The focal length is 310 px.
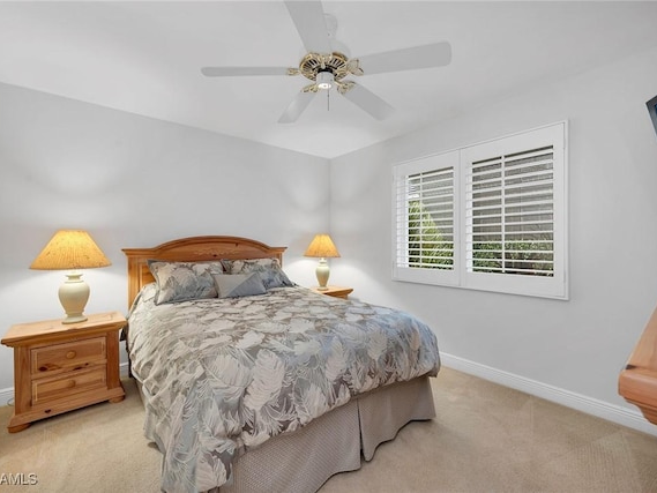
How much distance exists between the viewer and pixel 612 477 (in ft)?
5.65

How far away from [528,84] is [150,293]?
370cm

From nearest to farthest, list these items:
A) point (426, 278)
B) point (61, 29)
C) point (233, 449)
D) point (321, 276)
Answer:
1. point (233, 449)
2. point (61, 29)
3. point (426, 278)
4. point (321, 276)

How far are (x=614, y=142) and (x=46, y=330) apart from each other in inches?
169

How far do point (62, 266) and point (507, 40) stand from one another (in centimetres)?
348

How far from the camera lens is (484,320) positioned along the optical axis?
2.98m

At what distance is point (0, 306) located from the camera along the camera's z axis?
2.50 m

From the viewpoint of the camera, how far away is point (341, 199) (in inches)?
179

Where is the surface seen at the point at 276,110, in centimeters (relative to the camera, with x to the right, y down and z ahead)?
(-50, -131, 302)

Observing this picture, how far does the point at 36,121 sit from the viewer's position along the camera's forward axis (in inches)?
104

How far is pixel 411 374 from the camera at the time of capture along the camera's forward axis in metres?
2.05

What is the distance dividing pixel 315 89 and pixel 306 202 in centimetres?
253

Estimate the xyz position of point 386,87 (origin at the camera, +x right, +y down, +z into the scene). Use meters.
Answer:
(0.48, -1.32, 2.60)

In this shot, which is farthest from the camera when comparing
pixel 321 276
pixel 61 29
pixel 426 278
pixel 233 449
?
pixel 321 276

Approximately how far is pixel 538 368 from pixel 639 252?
1147 mm

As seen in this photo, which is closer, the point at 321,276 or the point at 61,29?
the point at 61,29

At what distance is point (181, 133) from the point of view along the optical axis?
11.2 feet

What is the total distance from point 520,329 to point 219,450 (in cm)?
257

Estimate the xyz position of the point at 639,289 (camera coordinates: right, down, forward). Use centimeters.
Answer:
(214, 29, 217)

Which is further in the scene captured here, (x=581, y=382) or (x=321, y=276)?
(x=321, y=276)

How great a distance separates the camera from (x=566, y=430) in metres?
2.15

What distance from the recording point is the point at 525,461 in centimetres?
185

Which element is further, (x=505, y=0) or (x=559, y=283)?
(x=559, y=283)
